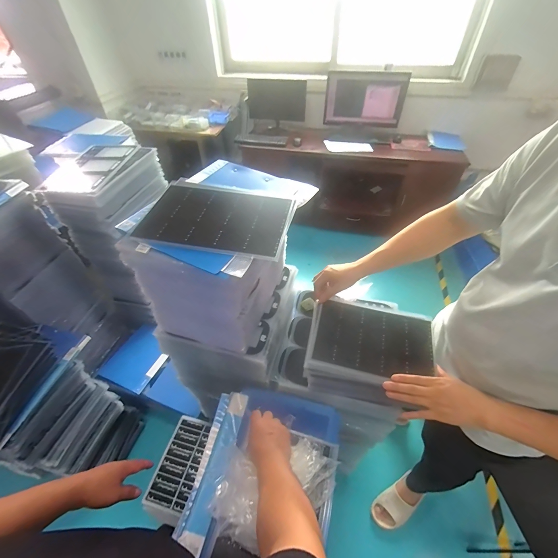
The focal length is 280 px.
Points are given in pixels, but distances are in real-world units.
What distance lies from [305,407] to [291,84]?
2.170m

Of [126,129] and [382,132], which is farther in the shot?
[382,132]

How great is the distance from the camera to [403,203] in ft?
6.681

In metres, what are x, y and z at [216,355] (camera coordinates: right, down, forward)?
(-0.155, 0.190, 0.699)

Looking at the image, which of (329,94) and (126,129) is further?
(329,94)

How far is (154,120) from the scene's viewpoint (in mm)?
2025

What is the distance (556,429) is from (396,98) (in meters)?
2.101

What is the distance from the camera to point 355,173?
6.674ft

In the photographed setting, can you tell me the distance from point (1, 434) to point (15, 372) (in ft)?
0.511

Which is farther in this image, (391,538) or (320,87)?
(320,87)

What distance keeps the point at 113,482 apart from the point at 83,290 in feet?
3.030

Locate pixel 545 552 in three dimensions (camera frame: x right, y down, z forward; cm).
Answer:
(69.7, 71.6, 73.9)

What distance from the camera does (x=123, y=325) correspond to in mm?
1362

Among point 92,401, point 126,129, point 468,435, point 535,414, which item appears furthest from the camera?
point 126,129

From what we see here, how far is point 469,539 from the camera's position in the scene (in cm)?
102.3

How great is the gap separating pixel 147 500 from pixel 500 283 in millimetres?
1128

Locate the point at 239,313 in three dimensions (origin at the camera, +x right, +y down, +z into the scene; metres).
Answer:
(-0.081, 0.071, 0.577)

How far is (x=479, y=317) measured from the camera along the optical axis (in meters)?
0.511

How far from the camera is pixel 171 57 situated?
2.146 meters

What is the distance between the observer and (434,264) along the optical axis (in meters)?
1.970

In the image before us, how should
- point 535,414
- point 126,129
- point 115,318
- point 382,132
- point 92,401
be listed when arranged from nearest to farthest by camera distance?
point 535,414 < point 92,401 < point 115,318 < point 126,129 < point 382,132

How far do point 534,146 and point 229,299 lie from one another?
22.63 inches

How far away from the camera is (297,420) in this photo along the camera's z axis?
0.688 meters
